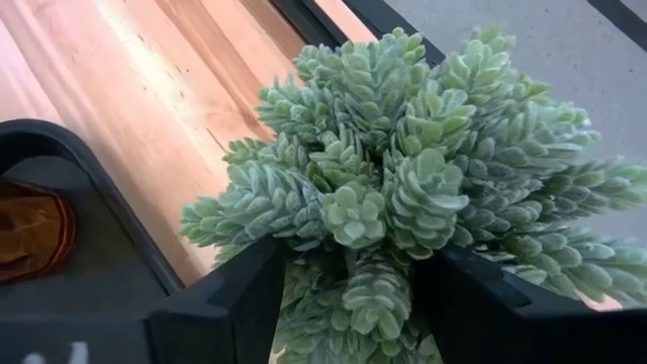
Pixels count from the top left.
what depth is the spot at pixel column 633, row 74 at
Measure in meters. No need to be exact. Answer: 1.05 meters.
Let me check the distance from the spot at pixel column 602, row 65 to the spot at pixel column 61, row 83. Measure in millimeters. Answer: Approximately 1425 millimeters.
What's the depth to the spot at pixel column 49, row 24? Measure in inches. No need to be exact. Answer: It's 11 inches away.
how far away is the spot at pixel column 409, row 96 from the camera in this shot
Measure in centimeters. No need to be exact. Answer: Roughly 10 centimeters.
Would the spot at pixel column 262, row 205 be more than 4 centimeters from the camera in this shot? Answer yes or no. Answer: Yes
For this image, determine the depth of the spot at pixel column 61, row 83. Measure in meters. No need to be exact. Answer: Around 0.26 meters.
